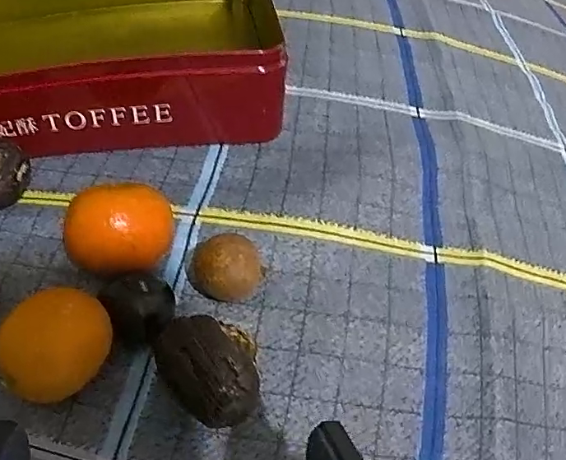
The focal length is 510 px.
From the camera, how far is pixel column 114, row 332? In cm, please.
16.3
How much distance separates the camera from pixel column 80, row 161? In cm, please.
23.3
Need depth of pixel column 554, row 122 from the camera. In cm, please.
30.9
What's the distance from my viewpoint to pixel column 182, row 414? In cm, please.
15.7
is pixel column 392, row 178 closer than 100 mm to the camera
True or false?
false
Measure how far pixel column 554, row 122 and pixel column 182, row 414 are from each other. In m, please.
0.303
